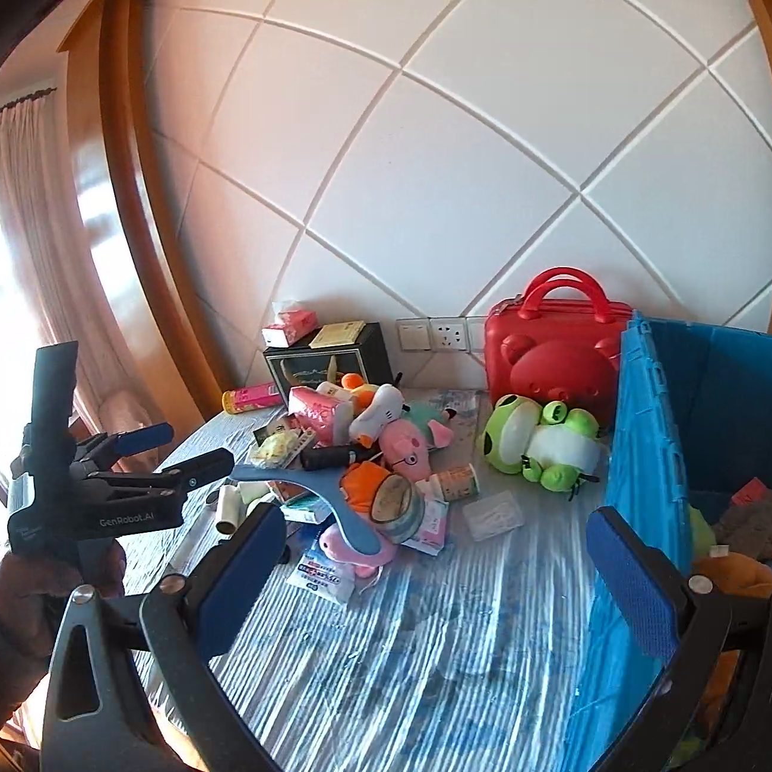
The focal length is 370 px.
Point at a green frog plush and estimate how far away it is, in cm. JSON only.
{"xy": [550, 446], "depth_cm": 57.2}
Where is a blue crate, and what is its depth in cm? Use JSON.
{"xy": [718, 408], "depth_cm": 42.3}
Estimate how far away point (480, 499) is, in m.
0.596
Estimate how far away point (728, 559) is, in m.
0.231
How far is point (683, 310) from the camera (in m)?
0.622
